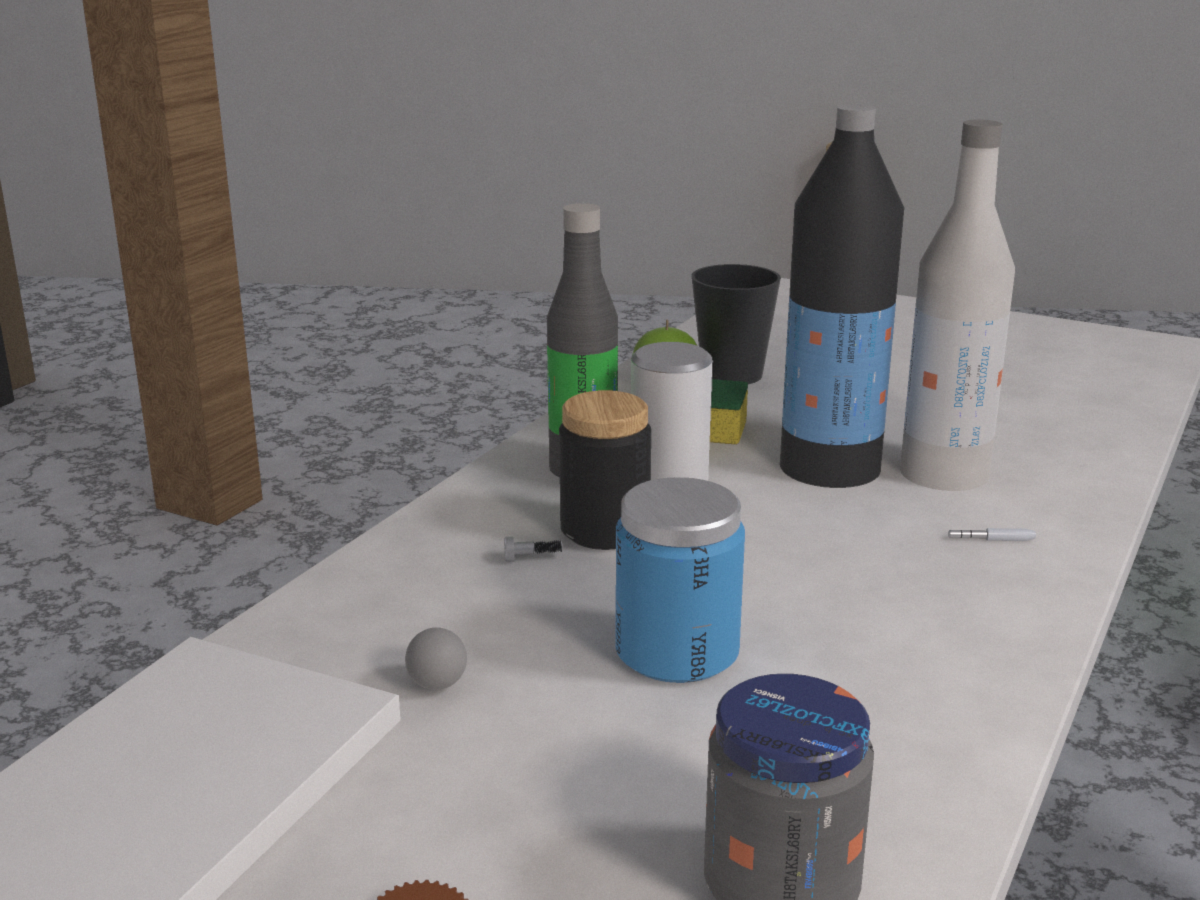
larger camera distance the plug seen at (995, 534) or the spot at (1036, 25):
spot at (1036, 25)
the spot at (750, 545) to the can seen at (675, 406) dist (centimeters):
12.6
depth of the can seen at (675, 406) (centimeters):
110.1
estimated depth of the cup seen at (735, 317) (centimeters):
135.2
closer one (the spot at (67, 765), the bottle seen at (579, 323)):
spot at (67, 765)
measured depth of the spot at (750, 545) (centimeters):
107.3
farther from lens, the spot at (319, 295) or the spot at (67, 825):
spot at (319, 295)
the spot at (251, 780) distance from lens (centimeters):
77.1
